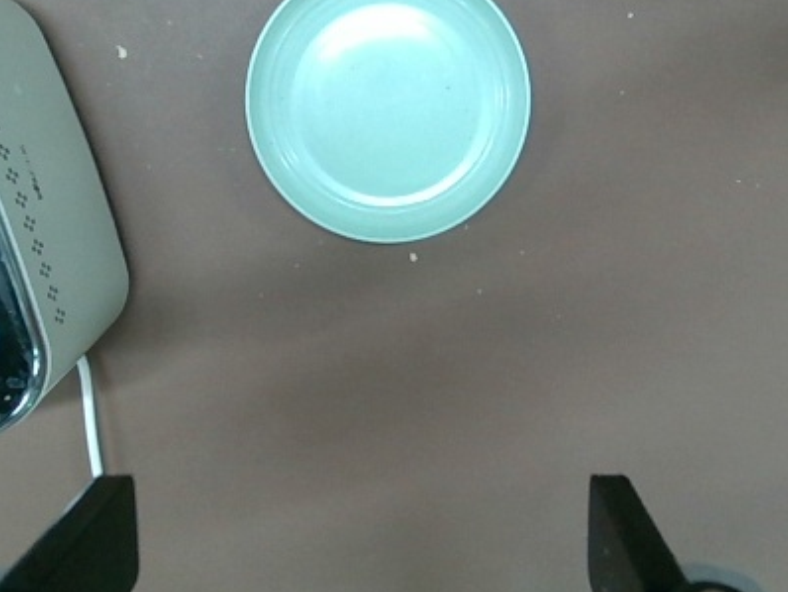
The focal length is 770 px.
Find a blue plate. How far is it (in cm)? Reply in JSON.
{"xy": [389, 84], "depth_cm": 54.7}
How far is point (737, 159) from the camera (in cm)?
58.9
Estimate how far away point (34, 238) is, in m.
0.406
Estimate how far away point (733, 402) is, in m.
0.621
